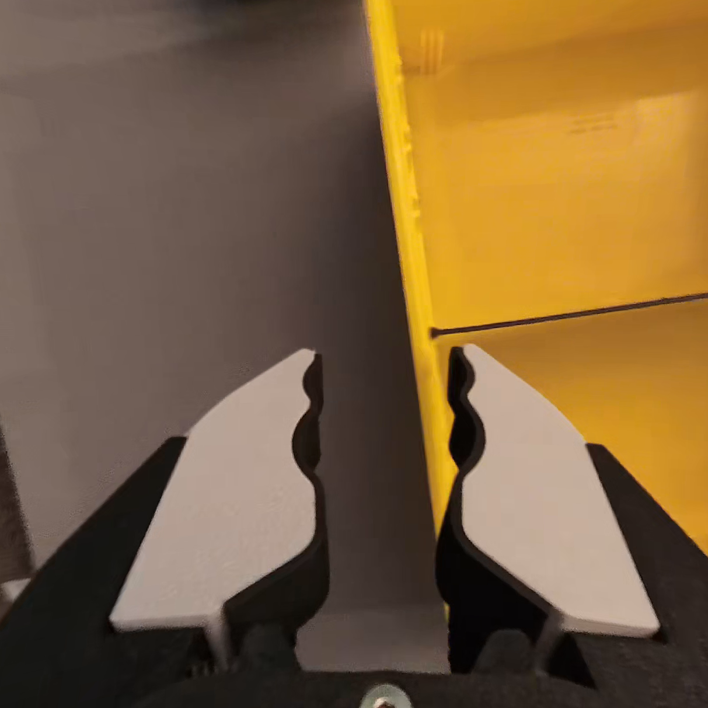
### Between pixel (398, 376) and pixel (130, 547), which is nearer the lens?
Pixel (130, 547).

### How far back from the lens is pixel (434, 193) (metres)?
0.244 metres.

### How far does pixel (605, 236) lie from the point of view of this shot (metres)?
0.234 metres.

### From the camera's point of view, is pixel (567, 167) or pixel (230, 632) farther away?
Pixel (567, 167).

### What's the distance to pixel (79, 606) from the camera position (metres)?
0.064 metres.

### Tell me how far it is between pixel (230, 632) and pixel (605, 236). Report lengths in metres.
0.246 metres.

